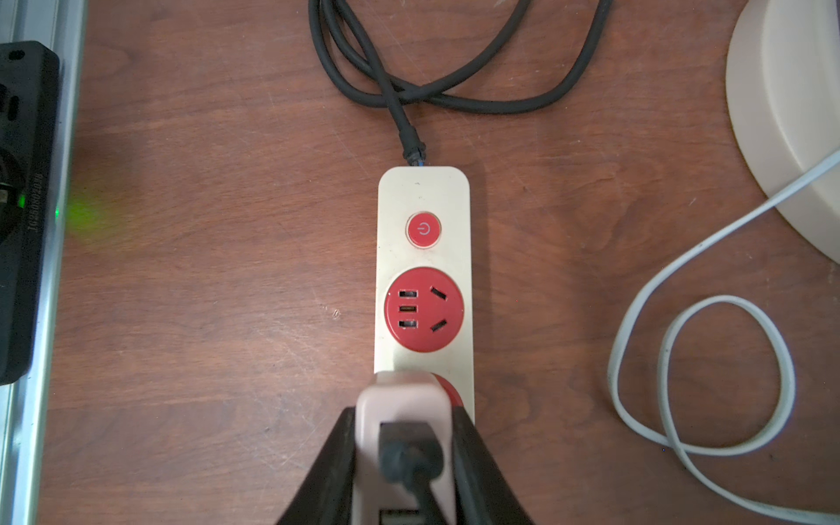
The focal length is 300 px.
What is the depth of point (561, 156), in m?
0.17
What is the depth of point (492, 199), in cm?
17.1
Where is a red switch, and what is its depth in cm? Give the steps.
Pixel: (424, 225)
Endpoints: (416, 214), (431, 245)
Apparent size = √((431 - 416)² + (245 - 214)²) = 34 px
Actual size ≈ 1.6 cm
Depth = focal length · actual size / apparent size = 300 · 1.6 / 34 = 14.1 cm
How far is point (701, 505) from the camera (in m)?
0.15
